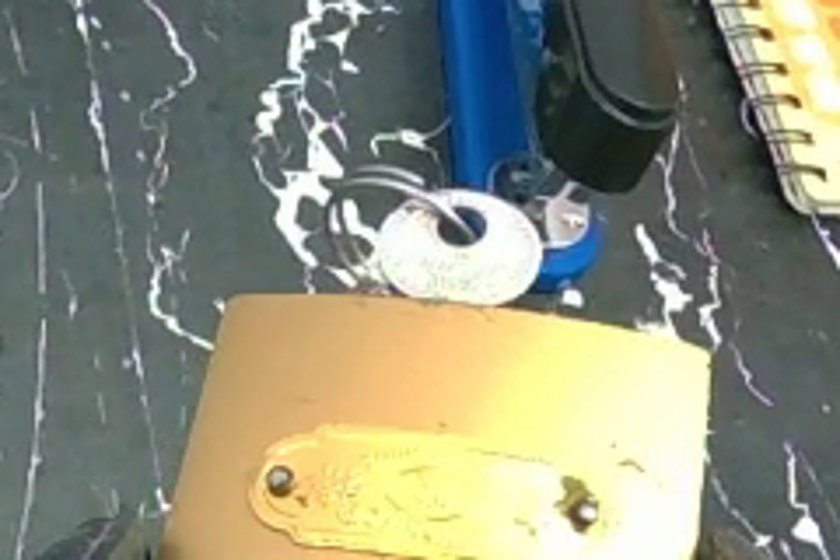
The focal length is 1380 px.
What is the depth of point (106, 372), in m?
0.29
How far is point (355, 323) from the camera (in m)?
0.15
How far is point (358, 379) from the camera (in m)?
0.15
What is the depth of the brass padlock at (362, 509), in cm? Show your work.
Actual size ≈ 5.5 cm
Edge pixels: (175, 492), (694, 541)
Size in the image = √((694 − 175)² + (541 − 492)²) = 521 px
Depth = focal length × actual size ÷ size in the image = 1380 × 5.5 ÷ 521 = 14.6 cm
